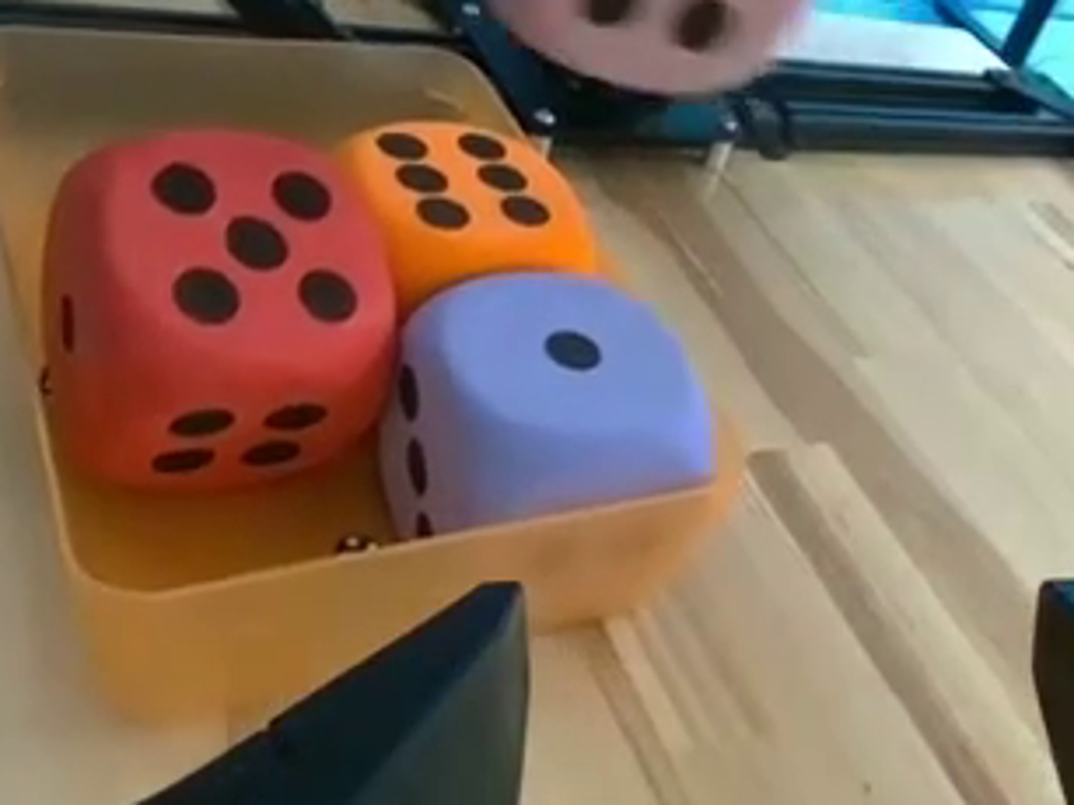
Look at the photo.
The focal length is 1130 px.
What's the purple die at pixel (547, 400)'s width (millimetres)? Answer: 95 mm
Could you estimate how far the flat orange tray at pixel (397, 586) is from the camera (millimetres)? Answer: 286 mm
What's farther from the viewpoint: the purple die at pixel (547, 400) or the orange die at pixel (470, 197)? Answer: The orange die
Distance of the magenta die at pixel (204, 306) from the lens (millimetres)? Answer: 293 mm
